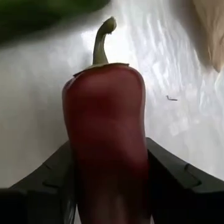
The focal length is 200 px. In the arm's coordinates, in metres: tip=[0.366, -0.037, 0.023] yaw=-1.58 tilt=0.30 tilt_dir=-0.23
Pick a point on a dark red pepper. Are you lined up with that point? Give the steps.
Dark red pepper: at (105, 133)
Where the gripper would land: (107, 146)
Offset right in the image ≈ -0.007 m
Offset up in the image ≈ 0.014 m
Image right, in the arm's axes = (cos(yaw), sin(yaw)) = (cos(-1.58), sin(-1.58)) = (-0.009, -1.000)
Image up, in the arm's axes = (-sin(yaw), cos(yaw)) = (1.000, -0.009)
Move = offset right × image right + offset up × image up = -0.007 × (-0.009, -1.000) + 0.014 × (1.000, -0.009) = (0.014, 0.007) m
New position = tip + move = (0.366, -0.037) + (0.014, 0.007) = (0.380, -0.030) m
Length of the move = √(0.014² + 0.007²) = 0.016 m
Lined up (within 0.02 m)? 0.016 < 0.02, so yes
